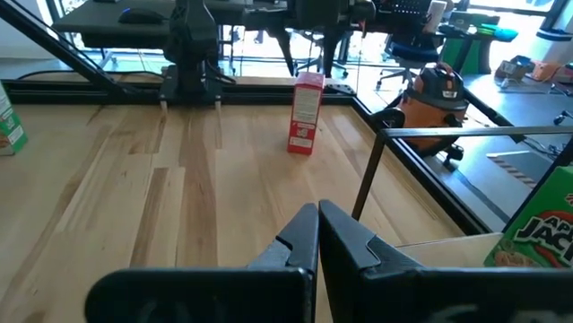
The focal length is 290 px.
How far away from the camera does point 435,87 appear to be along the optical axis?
2.002 meters

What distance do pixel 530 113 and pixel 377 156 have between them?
383.0 centimetres

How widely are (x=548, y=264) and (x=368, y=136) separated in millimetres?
381

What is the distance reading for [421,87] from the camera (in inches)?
81.63

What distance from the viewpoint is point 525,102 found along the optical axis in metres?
3.313

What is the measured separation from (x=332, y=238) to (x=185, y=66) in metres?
0.582

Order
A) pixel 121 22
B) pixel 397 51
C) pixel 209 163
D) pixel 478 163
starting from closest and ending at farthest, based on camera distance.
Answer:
pixel 209 163 < pixel 121 22 < pixel 478 163 < pixel 397 51

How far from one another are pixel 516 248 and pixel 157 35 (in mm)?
946

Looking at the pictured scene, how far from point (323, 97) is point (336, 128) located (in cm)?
11.8

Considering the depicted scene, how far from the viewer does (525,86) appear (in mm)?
3827

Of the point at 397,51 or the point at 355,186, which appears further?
the point at 397,51

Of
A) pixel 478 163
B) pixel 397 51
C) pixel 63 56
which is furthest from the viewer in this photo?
pixel 397 51

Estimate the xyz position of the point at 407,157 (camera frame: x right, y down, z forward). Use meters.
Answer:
(0.212, -0.007, 0.504)

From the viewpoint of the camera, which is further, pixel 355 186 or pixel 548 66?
pixel 548 66

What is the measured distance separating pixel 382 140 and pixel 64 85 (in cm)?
65.8

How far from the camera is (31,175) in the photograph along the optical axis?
39.6cm

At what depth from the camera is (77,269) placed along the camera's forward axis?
0.291m

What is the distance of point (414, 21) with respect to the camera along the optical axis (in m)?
2.196

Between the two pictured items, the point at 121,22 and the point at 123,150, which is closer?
the point at 123,150

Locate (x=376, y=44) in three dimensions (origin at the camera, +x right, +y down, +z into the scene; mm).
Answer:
(1124, -1464, 3614)

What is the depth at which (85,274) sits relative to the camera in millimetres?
288

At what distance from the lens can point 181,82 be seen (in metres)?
0.593

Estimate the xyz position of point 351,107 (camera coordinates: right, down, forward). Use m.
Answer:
(0.155, -0.130, 0.696)
